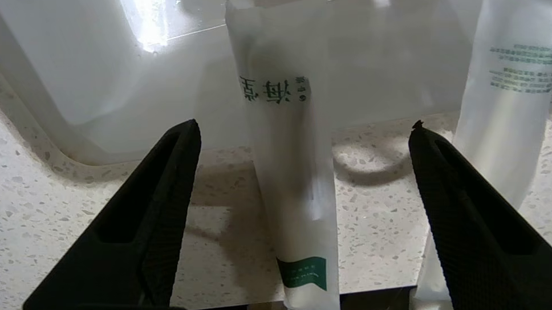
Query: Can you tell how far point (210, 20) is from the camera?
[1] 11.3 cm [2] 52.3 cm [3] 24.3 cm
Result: 3
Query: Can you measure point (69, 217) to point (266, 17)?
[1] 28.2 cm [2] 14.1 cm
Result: 2
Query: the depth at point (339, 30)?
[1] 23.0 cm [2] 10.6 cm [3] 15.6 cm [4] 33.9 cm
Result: 1
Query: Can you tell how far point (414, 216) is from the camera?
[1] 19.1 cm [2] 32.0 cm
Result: 1
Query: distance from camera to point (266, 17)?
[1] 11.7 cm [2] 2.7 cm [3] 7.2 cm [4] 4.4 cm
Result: 1
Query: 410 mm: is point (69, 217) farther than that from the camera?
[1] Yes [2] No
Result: 2
